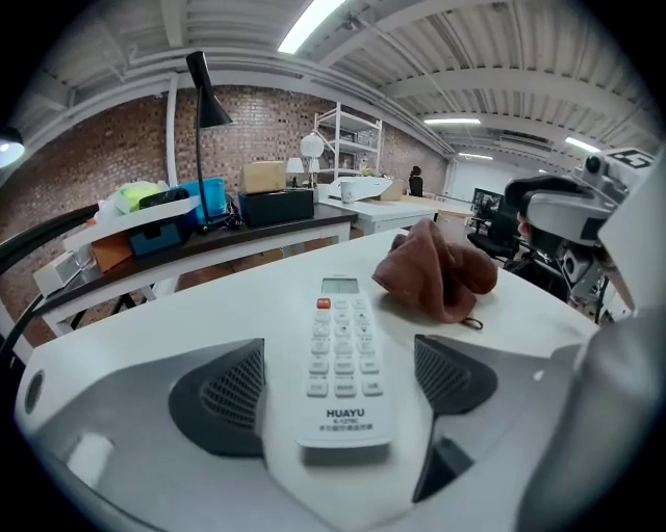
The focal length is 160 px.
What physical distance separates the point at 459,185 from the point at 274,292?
24.757 feet

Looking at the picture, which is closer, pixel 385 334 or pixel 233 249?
pixel 385 334

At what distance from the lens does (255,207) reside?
14.50 inches

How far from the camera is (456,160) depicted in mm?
4698

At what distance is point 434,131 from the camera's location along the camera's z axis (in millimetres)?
3617

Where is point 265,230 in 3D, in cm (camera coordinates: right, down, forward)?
(-18.3, -8.4, 37.9)

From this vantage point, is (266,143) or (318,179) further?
(318,179)

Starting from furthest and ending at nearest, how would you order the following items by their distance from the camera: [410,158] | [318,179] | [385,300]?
[410,158] > [318,179] > [385,300]

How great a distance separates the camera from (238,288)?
0.554 feet

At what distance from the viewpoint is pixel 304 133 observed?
2.108 m

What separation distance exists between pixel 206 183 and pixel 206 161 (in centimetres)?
193.3

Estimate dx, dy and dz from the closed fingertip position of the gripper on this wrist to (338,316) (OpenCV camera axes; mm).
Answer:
(-7, -4, 30)

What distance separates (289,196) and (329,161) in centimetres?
266.6

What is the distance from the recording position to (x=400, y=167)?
12.481 feet

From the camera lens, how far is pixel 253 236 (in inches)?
14.46

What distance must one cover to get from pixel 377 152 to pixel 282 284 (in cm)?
306.9

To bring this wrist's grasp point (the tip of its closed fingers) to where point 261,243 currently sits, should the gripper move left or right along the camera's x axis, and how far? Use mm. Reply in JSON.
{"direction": "left", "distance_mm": 213}

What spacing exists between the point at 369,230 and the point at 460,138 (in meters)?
6.231

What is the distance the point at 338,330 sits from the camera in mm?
125

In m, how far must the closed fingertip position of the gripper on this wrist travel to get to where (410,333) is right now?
0.059

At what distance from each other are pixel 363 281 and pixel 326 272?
50mm

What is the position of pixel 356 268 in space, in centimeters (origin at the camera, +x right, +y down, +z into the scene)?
(2.6, 0.8, 21.8)

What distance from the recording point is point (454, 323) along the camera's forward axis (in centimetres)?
12.8

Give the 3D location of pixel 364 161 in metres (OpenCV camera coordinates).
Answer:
(0.468, -1.753, 2.433)

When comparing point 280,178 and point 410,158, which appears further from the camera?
point 410,158

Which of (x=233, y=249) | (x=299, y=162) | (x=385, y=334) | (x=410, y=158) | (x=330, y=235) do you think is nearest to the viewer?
(x=385, y=334)
